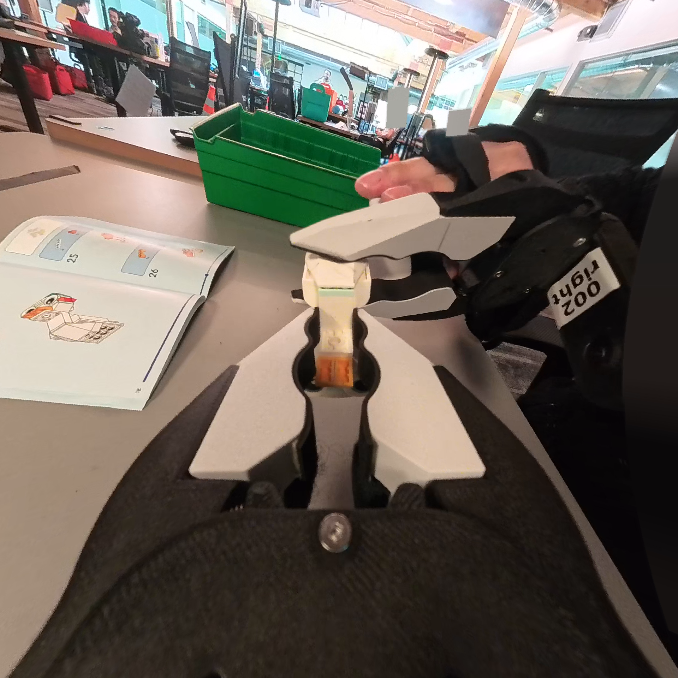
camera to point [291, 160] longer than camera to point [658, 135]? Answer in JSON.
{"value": false}
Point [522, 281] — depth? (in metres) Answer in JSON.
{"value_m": 0.171}
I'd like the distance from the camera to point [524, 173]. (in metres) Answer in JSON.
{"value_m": 0.124}
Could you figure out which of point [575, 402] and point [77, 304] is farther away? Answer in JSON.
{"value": "point [575, 402]"}
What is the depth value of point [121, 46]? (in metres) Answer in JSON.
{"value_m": 3.082}
